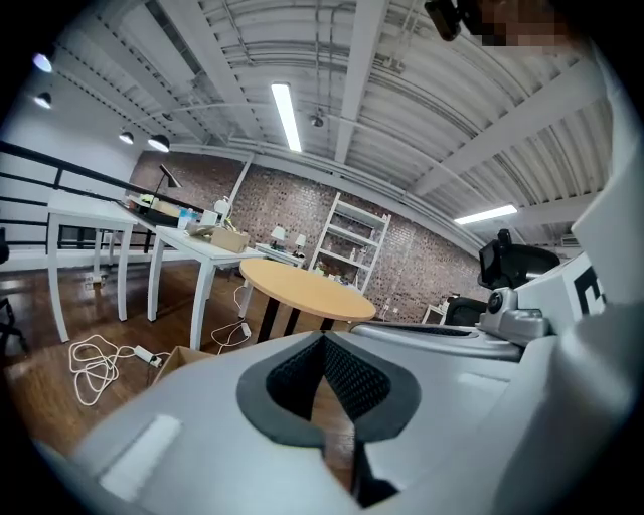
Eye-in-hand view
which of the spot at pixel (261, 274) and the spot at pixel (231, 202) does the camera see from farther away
spot at pixel (231, 202)

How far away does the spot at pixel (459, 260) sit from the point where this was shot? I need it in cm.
300

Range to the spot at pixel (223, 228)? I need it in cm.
95

